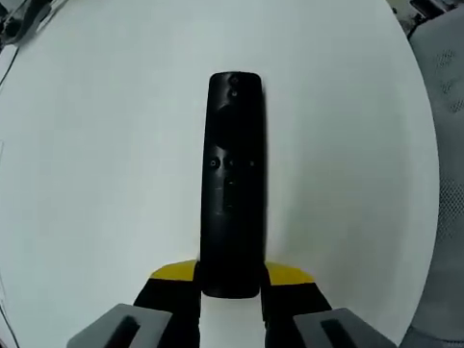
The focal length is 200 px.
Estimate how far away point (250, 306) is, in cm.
11.5
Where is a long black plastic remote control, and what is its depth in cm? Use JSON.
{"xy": [234, 184], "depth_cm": 11.3}
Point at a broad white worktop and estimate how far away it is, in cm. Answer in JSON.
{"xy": [108, 164], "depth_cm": 14.2}
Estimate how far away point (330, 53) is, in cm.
15.3
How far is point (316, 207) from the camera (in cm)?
12.8
